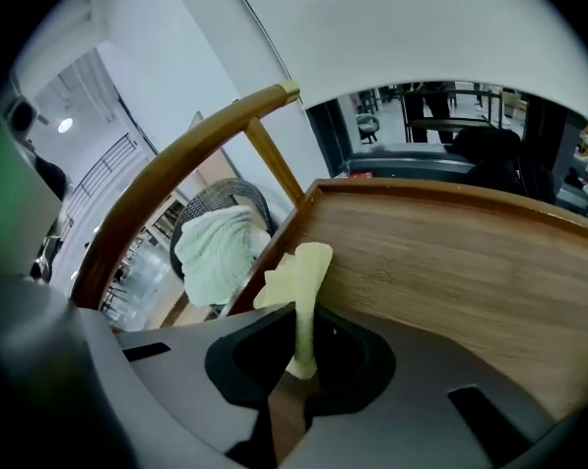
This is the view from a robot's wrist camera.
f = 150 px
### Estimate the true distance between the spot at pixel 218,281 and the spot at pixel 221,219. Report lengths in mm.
259 millimeters

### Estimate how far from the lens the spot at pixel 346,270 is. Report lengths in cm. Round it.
11 centimeters

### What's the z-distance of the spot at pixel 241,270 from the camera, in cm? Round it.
43 centimeters

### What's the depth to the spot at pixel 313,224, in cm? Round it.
16 centimeters

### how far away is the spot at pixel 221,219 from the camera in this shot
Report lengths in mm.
586 millimeters

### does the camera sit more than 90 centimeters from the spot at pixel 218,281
no

